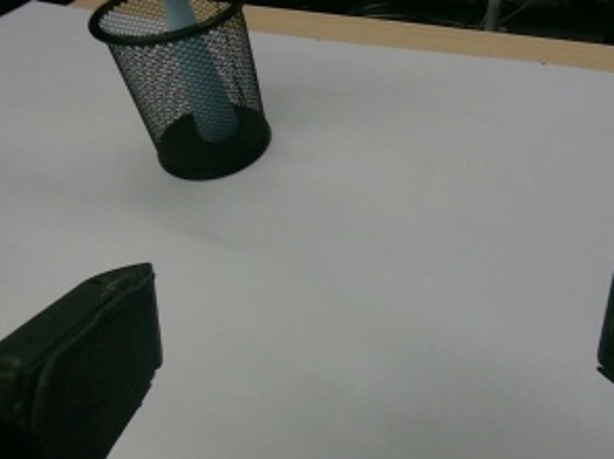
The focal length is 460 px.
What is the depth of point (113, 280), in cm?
7.8
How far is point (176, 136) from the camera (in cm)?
28.2
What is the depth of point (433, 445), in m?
0.184
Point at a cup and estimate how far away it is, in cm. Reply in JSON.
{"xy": [176, 40], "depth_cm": 23.4}
